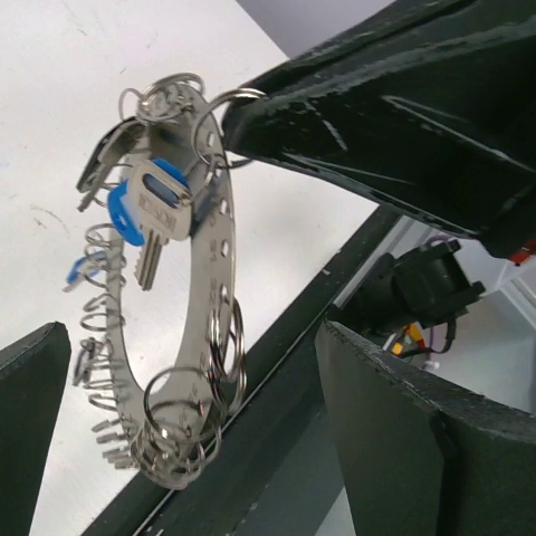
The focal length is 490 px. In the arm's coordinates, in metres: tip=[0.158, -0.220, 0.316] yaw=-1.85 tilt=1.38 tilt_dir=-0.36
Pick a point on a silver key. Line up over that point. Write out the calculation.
Silver key: pixel (160, 195)
Where the gripper would land: (45, 450)
Error right in the image ≈ -0.024 m, after correcting for the viewing angle (in raw pixels, the point is right of the landing spot)
Error up in the image ≈ 0.023 m
Image right, in the arm's axes = (cos(yaw), sin(yaw)) = (cos(-1.85), sin(-1.85)) = (-0.276, -0.961)
Image up, in the arm's axes = (-sin(yaw), cos(yaw)) = (0.961, -0.276)
Move = error right × image right + error up × image up = -0.024 × (-0.276, -0.961) + 0.023 × (0.961, -0.276) = (0.029, 0.017) m
Goal = tip + move = (0.158, -0.220) + (0.029, 0.017) = (0.187, -0.203) m
Distance to move = √(0.029² + 0.017²) = 0.034 m
Lined up before the move (within 0.02 m)? 0.034 ≥ 0.02, so no
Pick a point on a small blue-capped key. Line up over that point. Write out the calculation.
Small blue-capped key: pixel (80, 273)
Where the gripper would land: (45, 450)
Error right in the image ≈ 0.006 m
Error up in the image ≈ 0.155 m
Image right, in the arm's axes = (cos(yaw), sin(yaw)) = (cos(-1.85), sin(-1.85)) = (-0.276, -0.961)
Image up, in the arm's axes = (-sin(yaw), cos(yaw)) = (0.961, -0.276)
Move = error right × image right + error up × image up = 0.006 × (-0.276, -0.961) + 0.155 × (0.961, -0.276) = (0.147, -0.049) m
Goal = tip + move = (0.158, -0.220) + (0.147, -0.049) = (0.305, -0.269) m
Distance to move = √(0.147² + (-0.049)²) = 0.155 m
Lined up before the move (within 0.02 m)? 0.155 ≥ 0.02, so no
